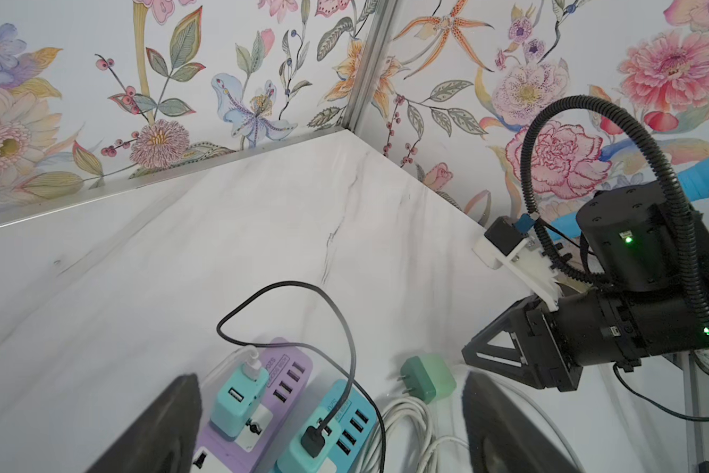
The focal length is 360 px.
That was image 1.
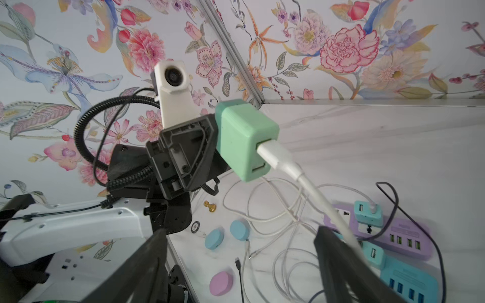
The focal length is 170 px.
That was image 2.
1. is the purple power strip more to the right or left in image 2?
right
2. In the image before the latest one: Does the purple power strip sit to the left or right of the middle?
left
